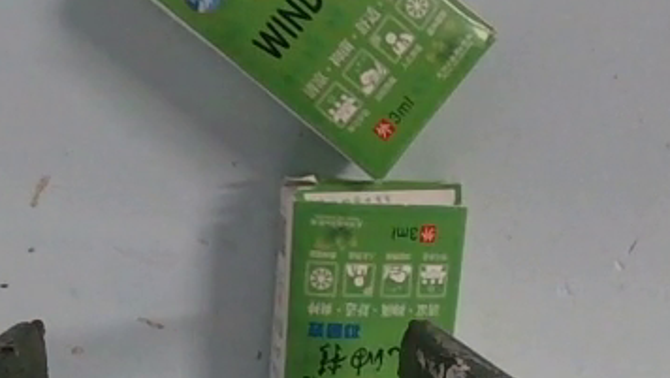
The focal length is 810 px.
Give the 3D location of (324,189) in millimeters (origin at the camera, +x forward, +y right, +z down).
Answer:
(161, -3, 0)

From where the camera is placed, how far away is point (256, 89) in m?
0.168

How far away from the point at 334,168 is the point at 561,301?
0.061 meters

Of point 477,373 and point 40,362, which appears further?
point 40,362

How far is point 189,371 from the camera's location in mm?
177

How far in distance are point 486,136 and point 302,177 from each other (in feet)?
0.133

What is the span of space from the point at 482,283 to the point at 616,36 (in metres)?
0.059

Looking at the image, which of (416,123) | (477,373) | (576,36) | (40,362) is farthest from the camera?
(576,36)

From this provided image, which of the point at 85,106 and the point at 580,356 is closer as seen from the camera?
the point at 85,106

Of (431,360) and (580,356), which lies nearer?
(431,360)

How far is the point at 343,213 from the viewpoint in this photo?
0.521ft

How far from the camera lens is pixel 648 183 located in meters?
0.187

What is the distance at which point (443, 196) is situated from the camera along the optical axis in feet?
0.538

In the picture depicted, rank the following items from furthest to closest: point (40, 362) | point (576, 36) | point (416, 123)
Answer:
point (576, 36), point (416, 123), point (40, 362)

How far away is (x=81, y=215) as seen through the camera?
16.6 cm

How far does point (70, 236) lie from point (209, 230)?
3.0 cm

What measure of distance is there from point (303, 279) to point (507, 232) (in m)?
0.050

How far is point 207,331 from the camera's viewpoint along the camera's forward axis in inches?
6.91

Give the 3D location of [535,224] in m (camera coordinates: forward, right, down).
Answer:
(0.184, 0.043, 0.008)

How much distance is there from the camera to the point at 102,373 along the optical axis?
0.173 metres

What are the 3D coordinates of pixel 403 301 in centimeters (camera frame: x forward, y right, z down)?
(16.5, 1.3, 2.3)

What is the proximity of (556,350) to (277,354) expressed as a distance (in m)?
0.066

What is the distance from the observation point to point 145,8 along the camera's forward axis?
0.526ft
